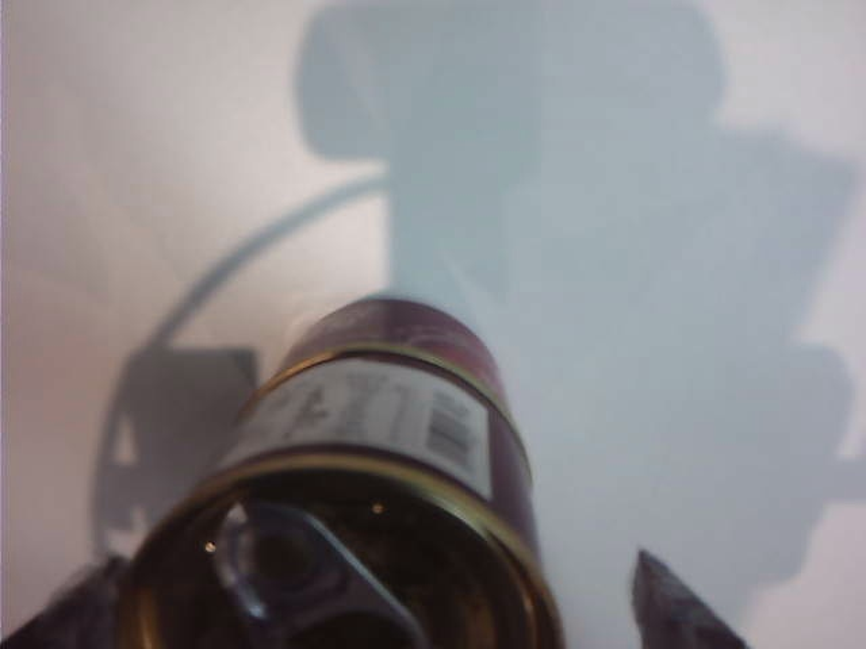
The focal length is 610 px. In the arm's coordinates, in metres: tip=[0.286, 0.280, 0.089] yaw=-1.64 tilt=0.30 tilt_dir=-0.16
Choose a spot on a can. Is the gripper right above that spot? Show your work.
Can: at (361, 519)
Where the gripper would land: (383, 561)
Error right in the image ≈ -0.001 m
Error up in the image ≈ 0.018 m
Image right, in the arm's axes = (cos(yaw), sin(yaw)) = (cos(-1.64), sin(-1.64)) = (-0.069, -0.998)
Image up, in the arm's axes = (-sin(yaw), cos(yaw)) = (0.998, -0.069)
Move = error right × image right + error up × image up = -0.001 × (-0.069, -0.998) + 0.018 × (0.998, -0.069) = (0.018, 0.000) m
Target = tip + move = (0.286, 0.280) + (0.018, 0.000) = (0.304, 0.280) m
Distance to move = √(0.018² + 0.000²) = 0.018 m
Lined up (within 0.02 m)? 0.018 < 0.02, so yes
